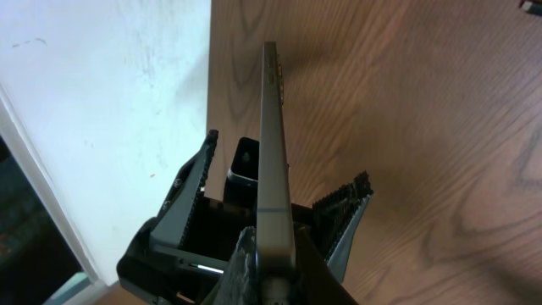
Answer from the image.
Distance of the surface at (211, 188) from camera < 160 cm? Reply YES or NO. YES
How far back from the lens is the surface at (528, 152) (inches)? 12.5 in
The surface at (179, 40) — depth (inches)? 20.7 in
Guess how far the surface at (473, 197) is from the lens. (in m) 0.377 m
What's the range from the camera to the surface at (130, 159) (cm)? 59.2 cm
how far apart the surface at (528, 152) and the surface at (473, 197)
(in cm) 8.8 cm
